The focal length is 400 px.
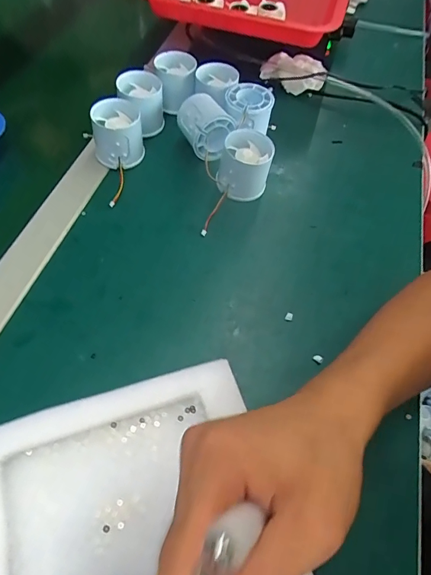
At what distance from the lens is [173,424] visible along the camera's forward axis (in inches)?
11.36

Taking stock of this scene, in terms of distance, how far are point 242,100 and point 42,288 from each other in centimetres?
29.1

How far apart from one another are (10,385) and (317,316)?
0.260m

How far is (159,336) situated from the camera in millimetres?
344

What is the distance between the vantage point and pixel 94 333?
341mm

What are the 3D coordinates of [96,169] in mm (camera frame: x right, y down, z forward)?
(-134, -132, 447)

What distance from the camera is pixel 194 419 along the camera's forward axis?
11.46 inches

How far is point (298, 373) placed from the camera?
33.1 centimetres

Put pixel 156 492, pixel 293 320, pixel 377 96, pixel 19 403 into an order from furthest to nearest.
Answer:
pixel 377 96 → pixel 293 320 → pixel 19 403 → pixel 156 492

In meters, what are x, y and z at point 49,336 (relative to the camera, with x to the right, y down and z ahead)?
(-0.139, 0.041, 0.333)

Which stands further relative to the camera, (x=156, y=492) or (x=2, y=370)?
(x=2, y=370)

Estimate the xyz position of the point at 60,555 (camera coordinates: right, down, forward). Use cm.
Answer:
(-9.4, 16.2, 24.2)

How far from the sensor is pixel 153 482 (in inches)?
10.57

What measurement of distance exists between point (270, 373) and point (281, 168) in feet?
0.819

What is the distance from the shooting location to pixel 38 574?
236 mm

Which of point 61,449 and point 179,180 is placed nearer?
point 61,449

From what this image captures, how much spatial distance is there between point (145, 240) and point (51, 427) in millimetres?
192

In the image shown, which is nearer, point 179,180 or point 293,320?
point 293,320

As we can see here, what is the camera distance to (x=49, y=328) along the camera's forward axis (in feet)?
1.105

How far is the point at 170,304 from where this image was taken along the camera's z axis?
0.363 m

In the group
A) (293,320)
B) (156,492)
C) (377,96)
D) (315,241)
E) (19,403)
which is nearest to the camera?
(156,492)

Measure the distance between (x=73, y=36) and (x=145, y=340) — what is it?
1.370m

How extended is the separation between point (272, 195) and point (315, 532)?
1.143 feet
